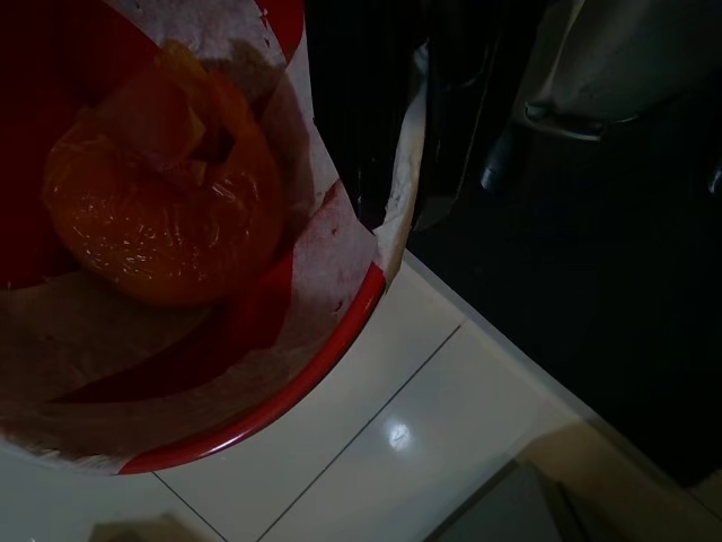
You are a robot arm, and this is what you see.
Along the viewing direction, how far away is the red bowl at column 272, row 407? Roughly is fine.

5 inches.

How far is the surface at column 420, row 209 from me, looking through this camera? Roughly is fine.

3 inches.

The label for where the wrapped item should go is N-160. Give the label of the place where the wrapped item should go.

The wrapped item should go to N-160.

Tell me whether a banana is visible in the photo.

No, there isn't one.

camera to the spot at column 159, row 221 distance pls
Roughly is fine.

6 inches.

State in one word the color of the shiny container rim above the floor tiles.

Red

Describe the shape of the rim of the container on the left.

The rim is curved, like part of a circle.

